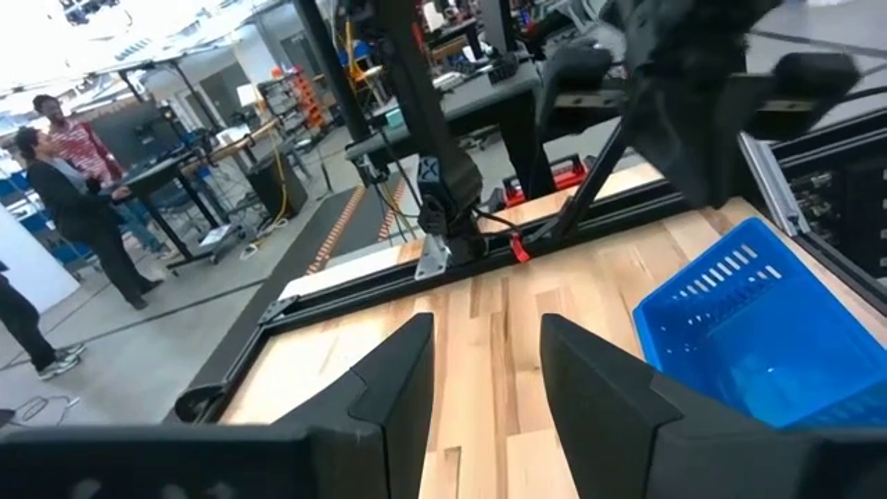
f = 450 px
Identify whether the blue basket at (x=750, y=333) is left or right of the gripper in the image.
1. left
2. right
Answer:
2
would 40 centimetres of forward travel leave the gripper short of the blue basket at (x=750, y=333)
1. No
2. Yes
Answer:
1
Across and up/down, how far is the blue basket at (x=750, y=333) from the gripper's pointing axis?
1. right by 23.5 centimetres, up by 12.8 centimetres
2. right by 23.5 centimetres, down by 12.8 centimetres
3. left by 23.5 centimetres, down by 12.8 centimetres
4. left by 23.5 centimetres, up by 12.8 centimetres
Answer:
2
